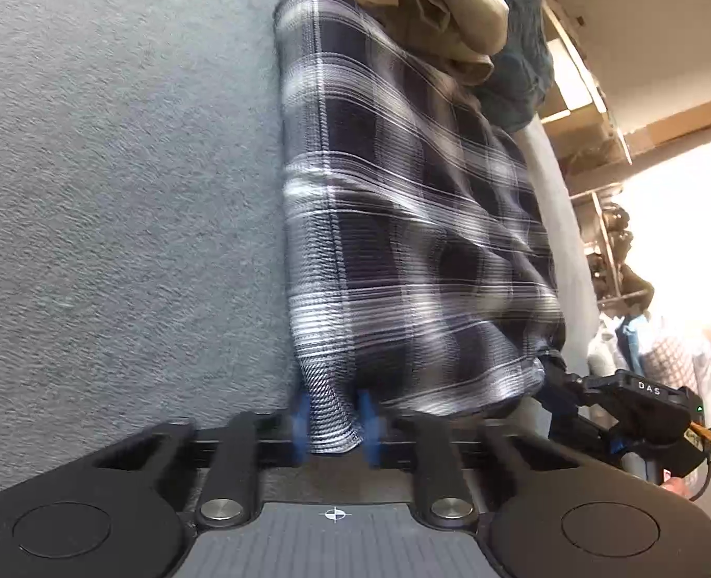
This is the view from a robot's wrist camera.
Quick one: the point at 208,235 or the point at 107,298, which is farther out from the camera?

the point at 208,235

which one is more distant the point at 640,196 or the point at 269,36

the point at 640,196

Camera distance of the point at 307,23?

roughly 16.7 centimeters

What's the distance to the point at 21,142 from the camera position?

roughly 7.7 centimeters

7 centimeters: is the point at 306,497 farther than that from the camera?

yes

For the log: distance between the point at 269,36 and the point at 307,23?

roughly 2.1 centimeters

